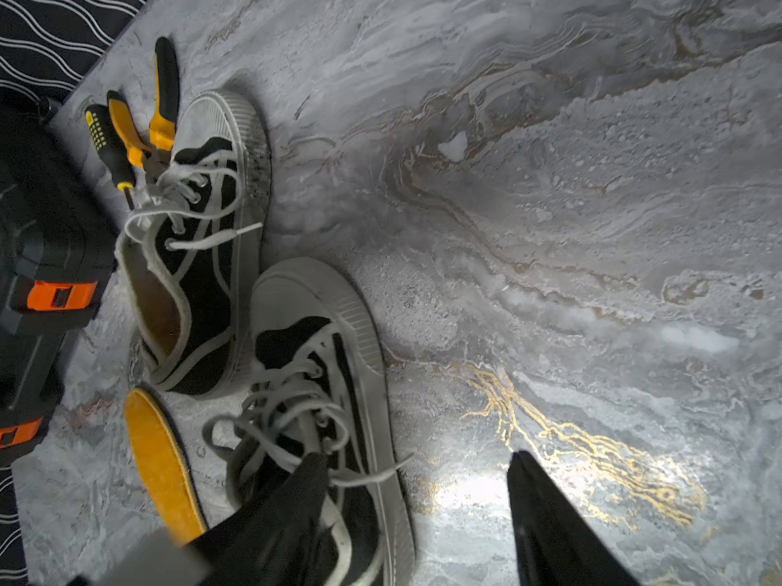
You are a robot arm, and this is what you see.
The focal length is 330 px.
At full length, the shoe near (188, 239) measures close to 0.25 meters.
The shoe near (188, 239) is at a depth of 0.28 meters.
